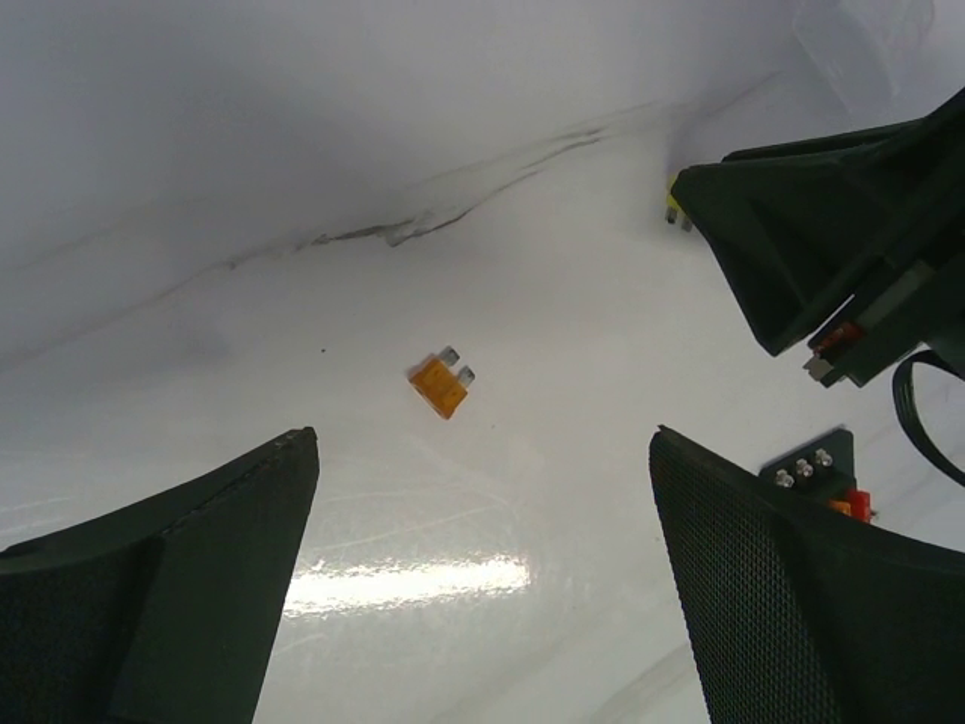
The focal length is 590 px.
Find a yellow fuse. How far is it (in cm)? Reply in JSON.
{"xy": [444, 388], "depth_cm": 20.5}
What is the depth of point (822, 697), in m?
0.07
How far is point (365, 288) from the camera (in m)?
0.19
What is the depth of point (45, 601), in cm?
6.6
